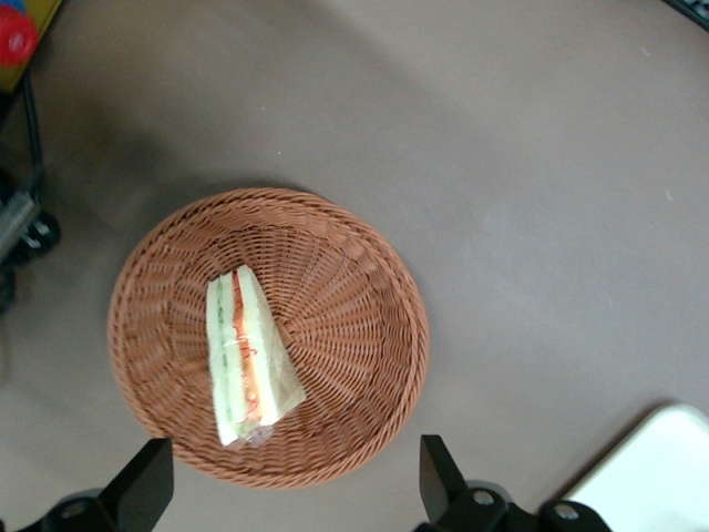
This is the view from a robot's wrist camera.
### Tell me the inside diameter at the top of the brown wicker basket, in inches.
10.8

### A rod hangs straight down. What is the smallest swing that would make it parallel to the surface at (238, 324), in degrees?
49

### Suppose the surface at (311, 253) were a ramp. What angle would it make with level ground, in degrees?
7

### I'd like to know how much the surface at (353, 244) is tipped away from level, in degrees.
58

